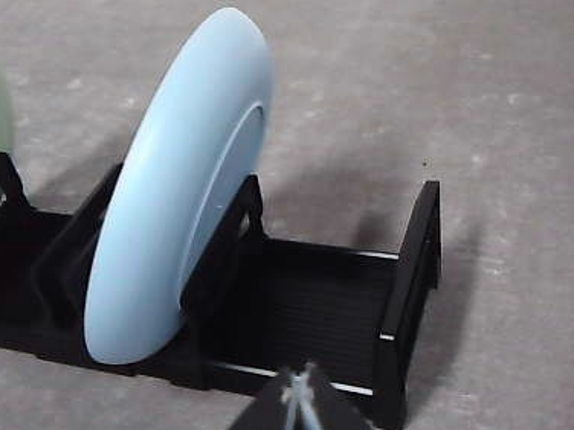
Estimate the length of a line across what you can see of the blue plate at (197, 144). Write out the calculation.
Actual size ≈ 18.1 cm
Edge pixels: (98, 361), (253, 24)
Size in pixels = sqrt((253 - 98)^2 + (361 - 24)^2) = 371 px
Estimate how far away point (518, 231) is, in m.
0.46
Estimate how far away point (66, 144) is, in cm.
62.0
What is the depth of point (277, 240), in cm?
45.8
